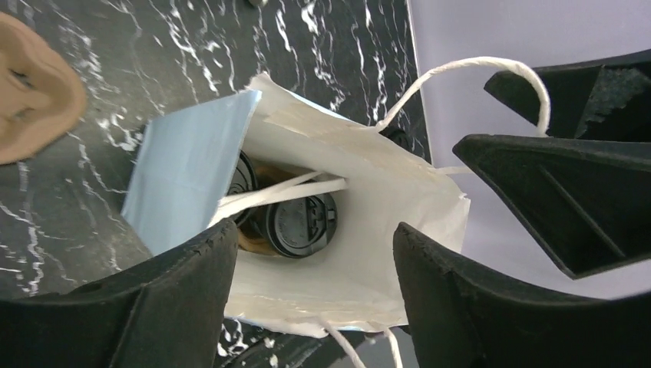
* **the point at (575, 74) depth (from camera):** 18.3 centimetres.
* **the point at (428, 289) depth (from camera):** 10.1 centimetres.
* **the point at (342, 56) depth (from camera):** 53.1 centimetres.
